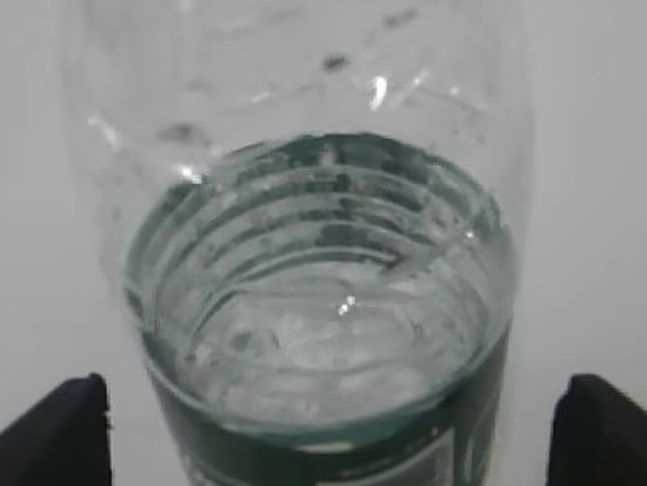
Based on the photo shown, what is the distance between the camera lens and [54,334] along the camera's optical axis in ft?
0.728

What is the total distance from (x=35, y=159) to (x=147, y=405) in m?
0.113

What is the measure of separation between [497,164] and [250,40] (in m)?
0.118

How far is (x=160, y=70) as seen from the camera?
0.308m

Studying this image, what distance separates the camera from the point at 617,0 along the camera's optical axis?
0.312 metres

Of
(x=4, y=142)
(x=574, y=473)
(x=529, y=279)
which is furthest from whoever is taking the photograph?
(x=4, y=142)

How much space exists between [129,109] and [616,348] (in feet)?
0.602

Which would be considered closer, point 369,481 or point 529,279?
point 369,481

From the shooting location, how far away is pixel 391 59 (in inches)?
11.81

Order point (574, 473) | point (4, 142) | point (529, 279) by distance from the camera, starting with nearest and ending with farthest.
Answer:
point (574, 473), point (529, 279), point (4, 142)

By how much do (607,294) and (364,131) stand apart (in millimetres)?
98

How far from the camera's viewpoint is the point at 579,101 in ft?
0.891

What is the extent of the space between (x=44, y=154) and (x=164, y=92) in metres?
0.048

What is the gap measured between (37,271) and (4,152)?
0.206 feet

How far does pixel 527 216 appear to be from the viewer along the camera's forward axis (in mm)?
236

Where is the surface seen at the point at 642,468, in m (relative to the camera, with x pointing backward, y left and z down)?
(-0.090, -0.035, 0.025)

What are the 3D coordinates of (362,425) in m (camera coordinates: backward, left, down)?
(-0.105, -0.005, 0.023)

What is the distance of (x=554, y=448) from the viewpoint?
0.118 metres

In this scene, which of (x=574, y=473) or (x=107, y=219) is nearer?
(x=574, y=473)

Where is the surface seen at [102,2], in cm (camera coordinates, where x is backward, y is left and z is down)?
(-35.0, 9.4, -10.2)

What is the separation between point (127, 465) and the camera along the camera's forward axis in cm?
19.2

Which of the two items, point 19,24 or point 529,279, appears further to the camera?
point 19,24

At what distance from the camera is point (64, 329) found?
0.730 feet
